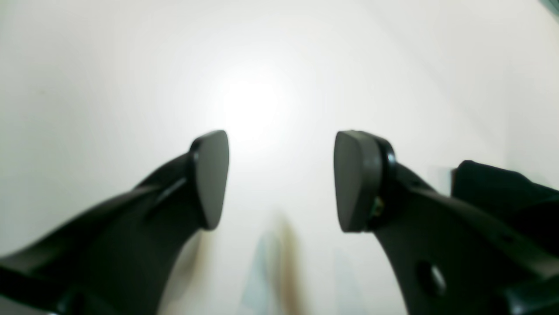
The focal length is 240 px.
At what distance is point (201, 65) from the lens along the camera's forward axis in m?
0.20

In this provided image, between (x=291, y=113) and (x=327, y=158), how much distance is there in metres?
0.05

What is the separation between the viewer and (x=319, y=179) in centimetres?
20.8

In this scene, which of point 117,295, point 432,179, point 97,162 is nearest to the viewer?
point 117,295

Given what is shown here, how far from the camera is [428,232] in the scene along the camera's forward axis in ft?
0.21

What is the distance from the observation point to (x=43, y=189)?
0.16 meters

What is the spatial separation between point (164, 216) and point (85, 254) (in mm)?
24

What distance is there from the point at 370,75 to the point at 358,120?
5.4cm

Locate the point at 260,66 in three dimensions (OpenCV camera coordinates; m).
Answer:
(-0.022, -0.084, 0.214)

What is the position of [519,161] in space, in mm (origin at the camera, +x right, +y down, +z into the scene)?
(274, 2, 273)

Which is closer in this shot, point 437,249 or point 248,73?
point 437,249

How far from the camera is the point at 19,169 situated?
15.6 cm

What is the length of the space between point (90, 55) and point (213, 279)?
0.19m

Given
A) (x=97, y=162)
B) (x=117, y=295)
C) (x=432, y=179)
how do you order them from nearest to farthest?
(x=117, y=295)
(x=97, y=162)
(x=432, y=179)

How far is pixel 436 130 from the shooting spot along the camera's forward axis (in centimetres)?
25.2

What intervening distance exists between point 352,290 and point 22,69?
299 mm

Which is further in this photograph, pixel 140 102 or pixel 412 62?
pixel 412 62

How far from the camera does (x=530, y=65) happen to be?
0.32 meters

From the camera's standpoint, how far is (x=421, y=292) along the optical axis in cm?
6.7

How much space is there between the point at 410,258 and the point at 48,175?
0.22m

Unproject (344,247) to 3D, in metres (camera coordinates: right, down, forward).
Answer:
(0.051, 0.073, 0.199)

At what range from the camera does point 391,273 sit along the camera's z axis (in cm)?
20.4

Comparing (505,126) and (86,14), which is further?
(505,126)
